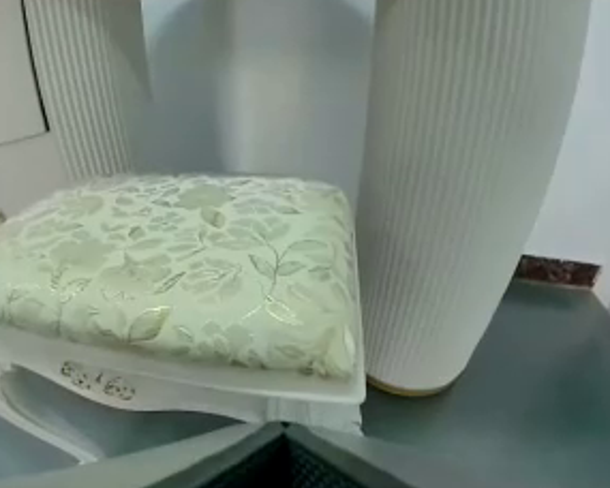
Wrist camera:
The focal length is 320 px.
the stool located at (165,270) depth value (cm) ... 18.4
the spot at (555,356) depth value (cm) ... 63.6
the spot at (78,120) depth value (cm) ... 37.6
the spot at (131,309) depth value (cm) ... 16.2
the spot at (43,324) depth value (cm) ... 16.1
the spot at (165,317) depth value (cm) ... 16.0
